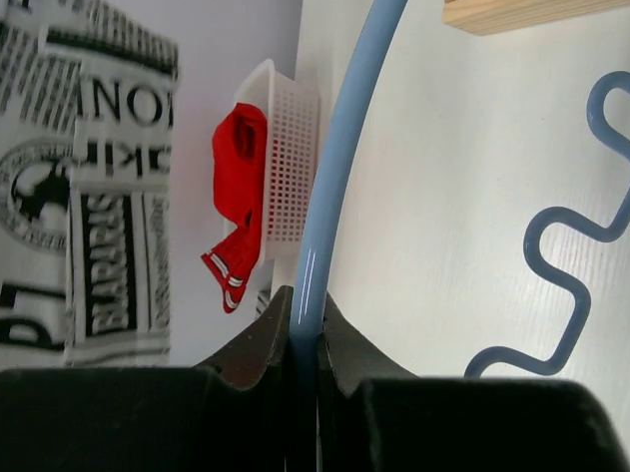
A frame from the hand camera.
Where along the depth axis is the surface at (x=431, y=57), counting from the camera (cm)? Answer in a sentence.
In camera coordinates, the surface at (x=431, y=57) has a depth of 43.8 centimeters.
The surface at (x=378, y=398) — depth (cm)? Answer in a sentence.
Along the camera's viewing axis, the surface at (x=378, y=398) is 3.3 centimeters out.
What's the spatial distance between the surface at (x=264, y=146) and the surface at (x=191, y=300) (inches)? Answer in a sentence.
The surface at (x=191, y=300) lies at a distance from the surface at (x=264, y=146) of about 17.6 inches.
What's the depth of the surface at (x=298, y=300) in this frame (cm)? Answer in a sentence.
Seen from the camera, the surface at (x=298, y=300) lies at a depth of 9.6 centimeters.
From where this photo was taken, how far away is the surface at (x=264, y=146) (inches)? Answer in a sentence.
The surface at (x=264, y=146) lies at roughly 23.9 inches from the camera.
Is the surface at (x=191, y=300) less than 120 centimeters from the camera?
Yes
